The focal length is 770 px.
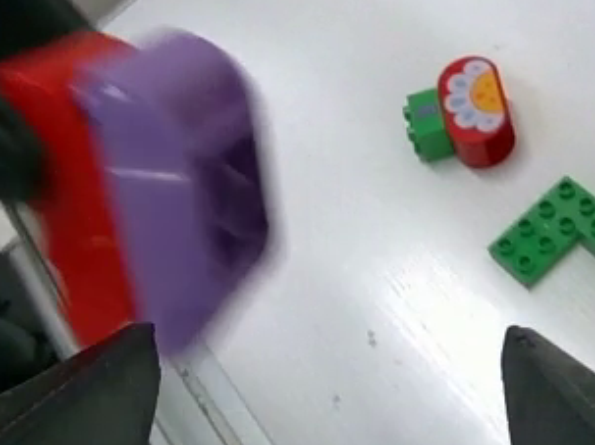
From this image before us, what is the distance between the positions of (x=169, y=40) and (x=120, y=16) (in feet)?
1.79

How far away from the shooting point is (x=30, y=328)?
21.31 inches

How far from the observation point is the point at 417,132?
46.3 cm

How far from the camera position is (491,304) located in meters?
0.43

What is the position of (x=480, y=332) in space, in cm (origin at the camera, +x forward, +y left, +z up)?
(42.3, -10.2, -6.2)

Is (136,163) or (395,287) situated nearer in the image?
(136,163)

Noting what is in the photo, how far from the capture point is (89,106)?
143 mm

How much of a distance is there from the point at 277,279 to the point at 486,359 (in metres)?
0.14

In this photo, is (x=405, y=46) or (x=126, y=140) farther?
(x=405, y=46)

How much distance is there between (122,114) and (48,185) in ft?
0.08

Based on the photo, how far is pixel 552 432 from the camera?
10.9 centimetres

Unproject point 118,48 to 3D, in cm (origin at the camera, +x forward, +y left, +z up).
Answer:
(15.9, 3.6, 3.5)

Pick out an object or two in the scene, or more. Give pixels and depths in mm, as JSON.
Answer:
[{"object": "green L-shaped plate", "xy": [576, 232], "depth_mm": 417}]

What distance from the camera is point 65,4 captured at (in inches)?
7.27

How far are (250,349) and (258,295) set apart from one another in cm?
3.6

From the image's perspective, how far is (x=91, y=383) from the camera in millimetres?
115

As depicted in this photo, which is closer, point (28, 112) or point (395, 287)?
point (28, 112)

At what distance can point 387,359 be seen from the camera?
1.435 feet
